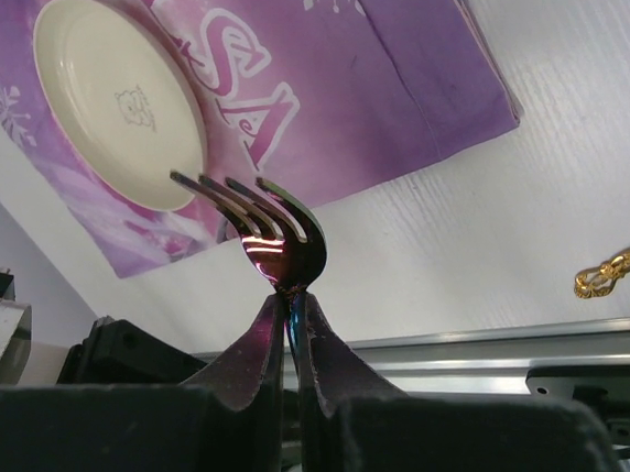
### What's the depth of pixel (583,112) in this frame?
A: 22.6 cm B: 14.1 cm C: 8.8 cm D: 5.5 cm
A: 22.6 cm

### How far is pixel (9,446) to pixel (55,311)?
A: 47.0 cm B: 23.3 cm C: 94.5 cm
C: 94.5 cm

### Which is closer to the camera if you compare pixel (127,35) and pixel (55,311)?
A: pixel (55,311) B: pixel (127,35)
B: pixel (127,35)

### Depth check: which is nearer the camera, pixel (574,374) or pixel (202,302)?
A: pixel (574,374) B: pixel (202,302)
A: pixel (574,374)

